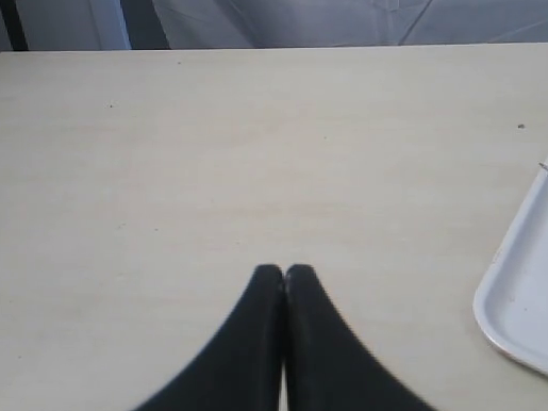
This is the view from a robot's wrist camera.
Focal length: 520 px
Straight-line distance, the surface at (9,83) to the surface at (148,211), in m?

0.312 m

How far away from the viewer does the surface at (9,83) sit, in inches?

23.3 in

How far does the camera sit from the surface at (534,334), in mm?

304 mm

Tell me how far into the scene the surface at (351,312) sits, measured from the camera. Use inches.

12.6 in

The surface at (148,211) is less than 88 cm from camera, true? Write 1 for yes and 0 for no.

1

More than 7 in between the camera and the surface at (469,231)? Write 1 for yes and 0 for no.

1

